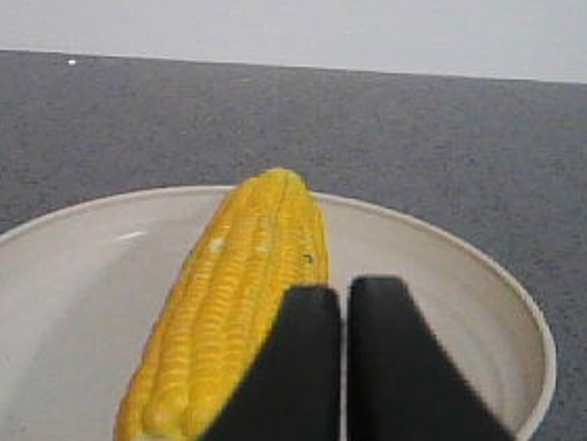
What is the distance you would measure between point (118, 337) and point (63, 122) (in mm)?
227

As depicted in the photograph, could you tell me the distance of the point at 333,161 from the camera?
532 mm

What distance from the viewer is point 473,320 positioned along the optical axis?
0.368 metres

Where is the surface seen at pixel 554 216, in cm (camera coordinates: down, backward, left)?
(-0.2, -48.2, -12.2)

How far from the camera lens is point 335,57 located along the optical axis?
26.23 inches

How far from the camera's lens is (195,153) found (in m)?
0.529

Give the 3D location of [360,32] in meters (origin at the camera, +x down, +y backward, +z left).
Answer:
(-0.121, -0.658, -0.043)

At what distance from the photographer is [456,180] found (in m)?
0.515

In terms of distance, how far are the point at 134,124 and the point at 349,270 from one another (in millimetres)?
201

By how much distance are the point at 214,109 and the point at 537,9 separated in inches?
8.87

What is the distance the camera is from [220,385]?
0.893 feet

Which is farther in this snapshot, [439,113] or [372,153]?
[439,113]

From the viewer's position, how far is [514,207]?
488 mm

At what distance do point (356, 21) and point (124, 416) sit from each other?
428mm

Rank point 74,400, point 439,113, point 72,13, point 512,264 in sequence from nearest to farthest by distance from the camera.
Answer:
1. point 74,400
2. point 512,264
3. point 439,113
4. point 72,13

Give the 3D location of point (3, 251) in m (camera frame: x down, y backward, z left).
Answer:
(0.010, -0.371, 0.101)

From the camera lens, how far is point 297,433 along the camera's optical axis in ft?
0.264

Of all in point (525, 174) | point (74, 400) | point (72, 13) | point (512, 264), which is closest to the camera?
point (74, 400)

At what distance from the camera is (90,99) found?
0.594m

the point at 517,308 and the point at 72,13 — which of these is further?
the point at 72,13

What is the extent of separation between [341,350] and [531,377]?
0.237 m

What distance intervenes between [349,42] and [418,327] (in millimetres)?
577
